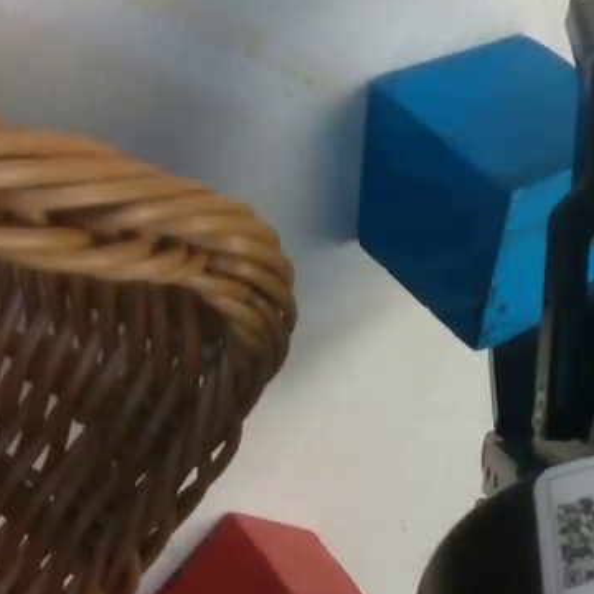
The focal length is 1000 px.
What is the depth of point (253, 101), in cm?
21.2
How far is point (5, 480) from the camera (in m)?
0.18
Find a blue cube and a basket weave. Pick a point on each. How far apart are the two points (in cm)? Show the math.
Blue cube: pixel (469, 131), depth ≈ 22.1 cm
Basket weave: pixel (103, 315), depth ≈ 16.6 cm
Offset across the image ≈ 7.4 cm
Depth offset = 22.1 - 16.6 = 5.5 cm
Total distance = √(offset across the image² + depth offset²) = √(7.4² + 5.5²) = 9.2 cm
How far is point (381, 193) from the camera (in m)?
0.24
